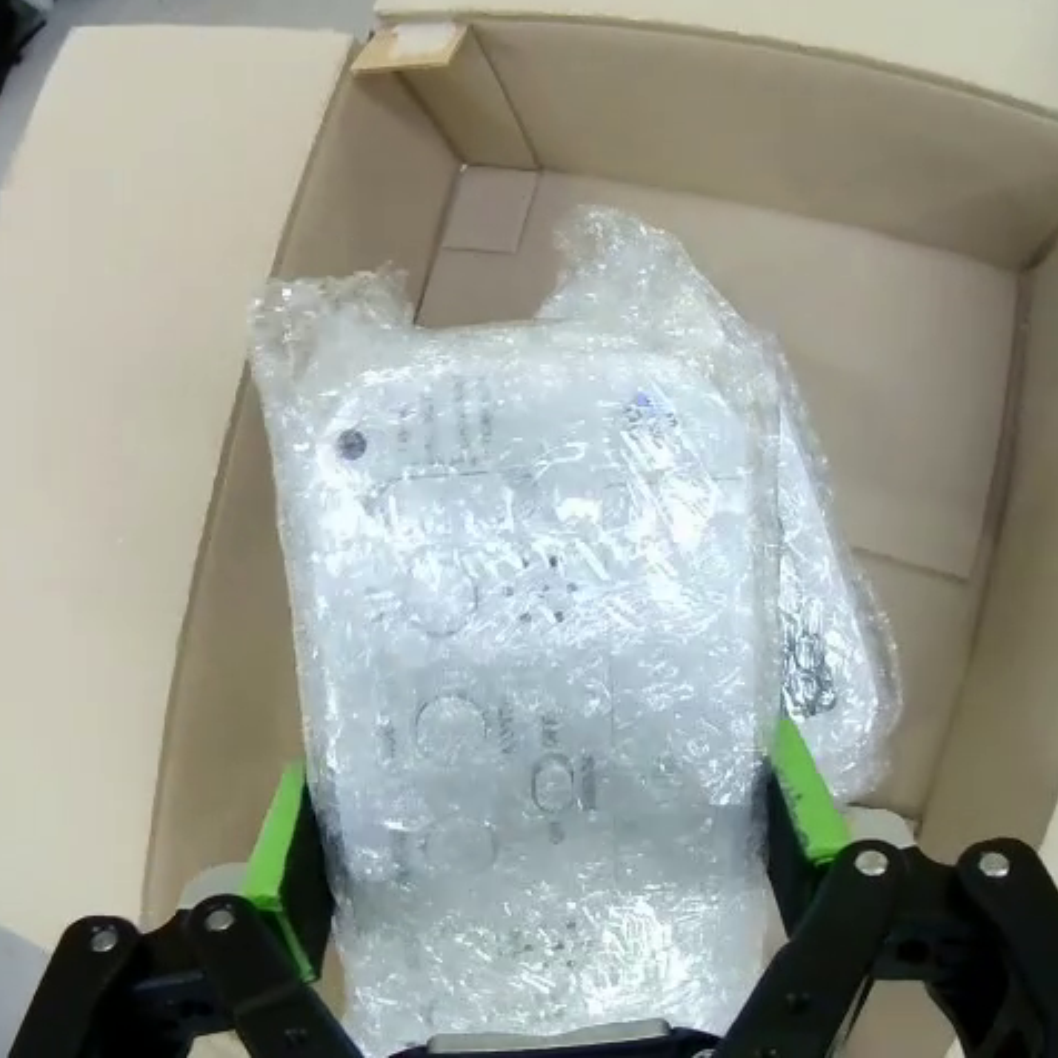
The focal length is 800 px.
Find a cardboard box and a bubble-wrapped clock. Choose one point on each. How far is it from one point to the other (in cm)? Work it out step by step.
Cardboard box: at (98, 434), depth ≈ 23.8 cm
Bubble-wrapped clock: at (521, 636), depth ≈ 11.6 cm
Offset across the image ≈ 14.0 cm
Depth offset = 23.8 - 11.6 = 12.2 cm
Total distance = √(offset across the image² + depth offset²) = √(14.0² + 12.2²) = 18.6 cm
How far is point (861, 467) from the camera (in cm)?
27.6
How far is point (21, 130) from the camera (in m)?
1.625
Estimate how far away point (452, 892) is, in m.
0.122
